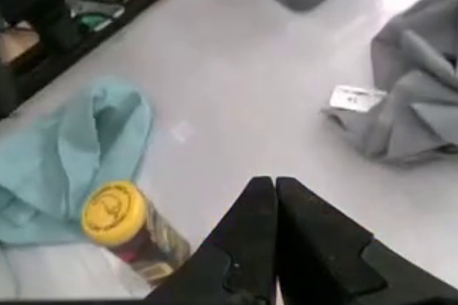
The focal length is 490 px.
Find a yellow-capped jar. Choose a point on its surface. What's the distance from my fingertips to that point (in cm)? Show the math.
Where the fingertips would meet: at (279, 197), depth: about 10.9 cm
Yellow-capped jar: at (123, 223), depth: about 35.4 cm
Ahead = object depth - fingertip depth = 35.4 - 10.9 = 24.5 cm
Right of the fingertips: about -8.9 cm
Down from the fingertips: about 6.1 cm
Straight-line distance = sqrt(ahead^2 + right^2 + down^2) = sqrt(24.5^2 + (-8.9)^2 + 6.1^2) = 26.8 cm
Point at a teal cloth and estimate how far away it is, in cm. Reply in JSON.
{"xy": [26, 181], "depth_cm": 53.1}
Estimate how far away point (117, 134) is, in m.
0.536
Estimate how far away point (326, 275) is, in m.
0.066
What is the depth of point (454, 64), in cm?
43.9
